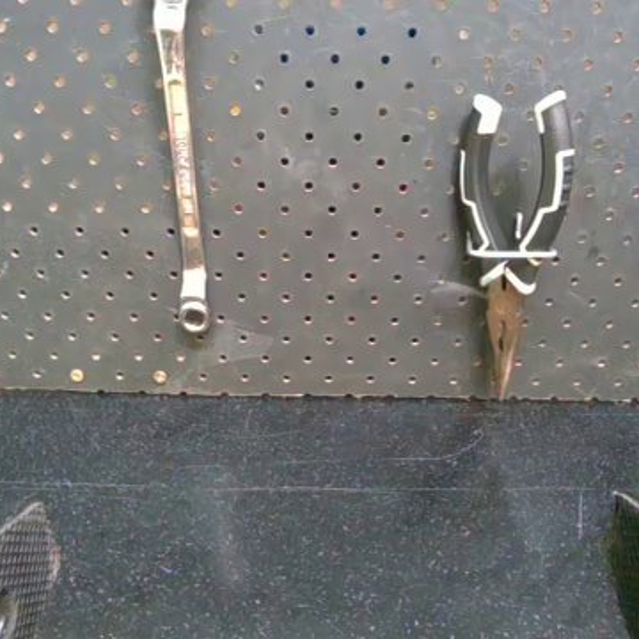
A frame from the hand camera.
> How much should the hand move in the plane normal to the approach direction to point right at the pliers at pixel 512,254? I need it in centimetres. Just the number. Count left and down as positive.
-8.6, 2.6
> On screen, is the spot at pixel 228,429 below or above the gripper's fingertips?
above
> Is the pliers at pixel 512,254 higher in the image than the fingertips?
yes
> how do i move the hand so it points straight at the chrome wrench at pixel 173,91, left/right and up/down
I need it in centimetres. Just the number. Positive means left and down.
8.7, -4.9
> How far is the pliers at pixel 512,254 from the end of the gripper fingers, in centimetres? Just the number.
23.1
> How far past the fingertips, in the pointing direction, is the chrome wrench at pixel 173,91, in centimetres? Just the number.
23.4
